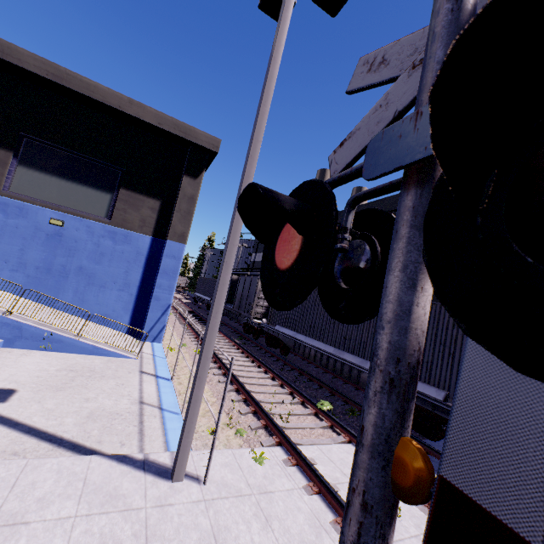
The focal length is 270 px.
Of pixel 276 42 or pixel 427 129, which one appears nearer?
pixel 427 129

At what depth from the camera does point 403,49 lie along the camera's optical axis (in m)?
1.68

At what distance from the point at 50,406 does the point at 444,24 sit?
8261 mm

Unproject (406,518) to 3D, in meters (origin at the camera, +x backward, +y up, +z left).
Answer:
(-4.67, -4.22, -2.31)

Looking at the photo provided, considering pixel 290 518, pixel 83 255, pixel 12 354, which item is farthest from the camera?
pixel 83 255

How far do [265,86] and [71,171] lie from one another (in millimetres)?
11560

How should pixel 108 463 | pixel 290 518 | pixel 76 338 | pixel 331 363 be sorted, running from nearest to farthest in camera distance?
pixel 290 518
pixel 108 463
pixel 76 338
pixel 331 363

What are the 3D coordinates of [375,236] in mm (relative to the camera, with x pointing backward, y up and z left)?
(-1658, 215, -630)

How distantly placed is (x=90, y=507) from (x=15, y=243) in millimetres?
12157

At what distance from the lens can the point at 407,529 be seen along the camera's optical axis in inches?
173

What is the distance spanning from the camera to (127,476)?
4242 mm

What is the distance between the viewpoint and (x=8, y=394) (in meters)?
5.98

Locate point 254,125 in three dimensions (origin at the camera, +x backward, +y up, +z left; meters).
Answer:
(-5.00, 2.70, 0.32)

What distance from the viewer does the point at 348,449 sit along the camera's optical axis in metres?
6.64

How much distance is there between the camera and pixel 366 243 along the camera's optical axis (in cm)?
168

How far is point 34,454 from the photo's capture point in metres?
4.42

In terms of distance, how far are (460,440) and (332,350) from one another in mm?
11187

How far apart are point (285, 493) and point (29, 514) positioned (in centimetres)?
353

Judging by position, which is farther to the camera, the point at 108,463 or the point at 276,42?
the point at 276,42

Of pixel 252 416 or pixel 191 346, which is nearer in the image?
pixel 252 416

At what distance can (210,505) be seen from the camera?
4.03 m

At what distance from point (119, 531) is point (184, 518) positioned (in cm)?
80

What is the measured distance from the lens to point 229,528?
3.72m
